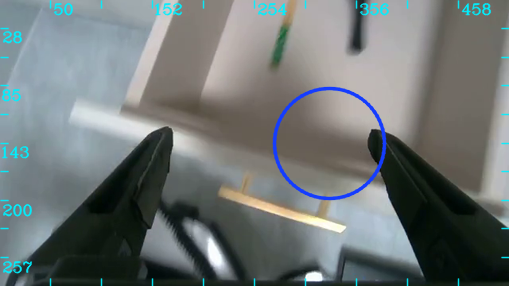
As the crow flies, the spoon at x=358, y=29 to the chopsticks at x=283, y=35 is 4.7 inches.
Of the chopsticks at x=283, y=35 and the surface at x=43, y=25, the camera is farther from the surface at x=43, y=25.
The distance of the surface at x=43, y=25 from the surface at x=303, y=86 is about 43.6 inches.
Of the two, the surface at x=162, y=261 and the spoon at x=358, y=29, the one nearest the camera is the spoon at x=358, y=29.
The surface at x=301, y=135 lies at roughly 15.2 inches from the camera.
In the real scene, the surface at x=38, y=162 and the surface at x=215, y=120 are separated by 33.0 inches, point to point.
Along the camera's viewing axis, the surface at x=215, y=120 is 15.7 inches out.
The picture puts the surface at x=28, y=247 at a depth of 33.3 inches.
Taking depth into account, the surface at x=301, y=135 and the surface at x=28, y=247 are 39.3 inches apart.
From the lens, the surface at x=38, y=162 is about 34.8 inches away.
